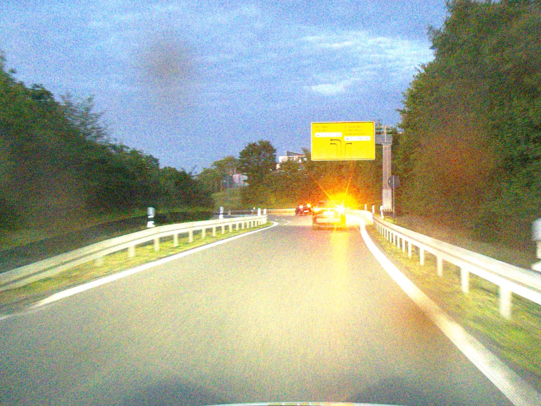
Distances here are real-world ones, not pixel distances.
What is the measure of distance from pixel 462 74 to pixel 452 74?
1.80 m

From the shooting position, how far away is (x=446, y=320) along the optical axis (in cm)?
689

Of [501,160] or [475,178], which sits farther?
[475,178]

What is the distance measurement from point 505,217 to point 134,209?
16520 mm

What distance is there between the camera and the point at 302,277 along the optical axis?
34.9 ft

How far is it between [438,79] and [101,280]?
22682 millimetres

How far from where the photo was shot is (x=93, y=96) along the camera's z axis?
33.4m

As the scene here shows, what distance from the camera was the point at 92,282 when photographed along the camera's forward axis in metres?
10.1

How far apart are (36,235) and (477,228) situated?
1776cm

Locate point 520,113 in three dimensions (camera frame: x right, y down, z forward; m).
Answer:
(8.91, -3.04, 19.27)

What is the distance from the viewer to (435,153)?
32.1 m

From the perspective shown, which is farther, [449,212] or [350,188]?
[350,188]

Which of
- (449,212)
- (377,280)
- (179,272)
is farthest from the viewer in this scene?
(449,212)

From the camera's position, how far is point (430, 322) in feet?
22.4

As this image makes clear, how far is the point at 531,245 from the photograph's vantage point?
63.8 feet

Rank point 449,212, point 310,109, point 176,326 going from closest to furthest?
point 176,326 < point 449,212 < point 310,109

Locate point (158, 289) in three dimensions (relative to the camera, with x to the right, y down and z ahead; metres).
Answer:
(-1.89, 1.38, 9.27)

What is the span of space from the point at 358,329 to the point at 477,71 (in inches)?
781

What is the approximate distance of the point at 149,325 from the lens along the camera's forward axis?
6.58 m

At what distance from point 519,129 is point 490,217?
4.38m

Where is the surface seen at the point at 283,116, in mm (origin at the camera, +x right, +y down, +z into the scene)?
(1290, -7891, 52259)

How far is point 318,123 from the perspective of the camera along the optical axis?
5243 centimetres

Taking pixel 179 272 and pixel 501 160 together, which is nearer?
pixel 179 272
